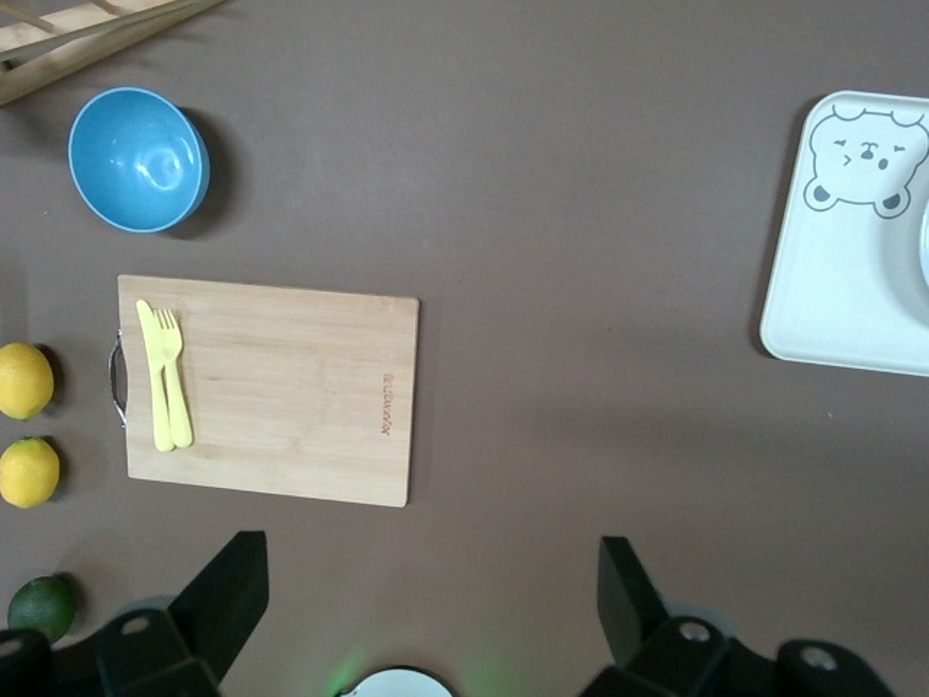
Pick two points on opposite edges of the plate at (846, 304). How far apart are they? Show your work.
Real span: about 27.0 cm
Edge pixels: (843, 366), (871, 93)
Apparent span = sqrt((871 - 843)^2 + (366 - 93)^2) = 274 px
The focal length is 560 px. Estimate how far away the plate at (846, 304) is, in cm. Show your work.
Distance from the camera = focal length * real span / apparent span = 560 * 27.0 / 274 = 55.2 cm
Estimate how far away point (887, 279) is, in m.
0.571
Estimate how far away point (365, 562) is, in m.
0.669
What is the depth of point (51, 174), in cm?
59.9
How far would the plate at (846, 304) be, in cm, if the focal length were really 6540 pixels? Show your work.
Distance from the camera = focal length * real span / apparent span = 6540 * 27.0 / 274 = 644.5 cm
